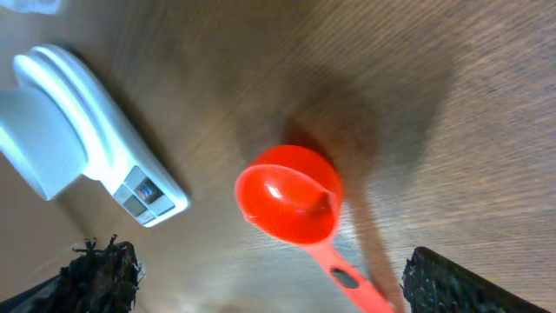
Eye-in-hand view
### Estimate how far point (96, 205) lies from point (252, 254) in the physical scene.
I get 47.6 cm.

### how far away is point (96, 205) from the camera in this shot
Around 58.6 cm.

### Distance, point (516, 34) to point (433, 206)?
Best guess: 7.6 cm.

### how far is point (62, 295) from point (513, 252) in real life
approx 16.1 cm

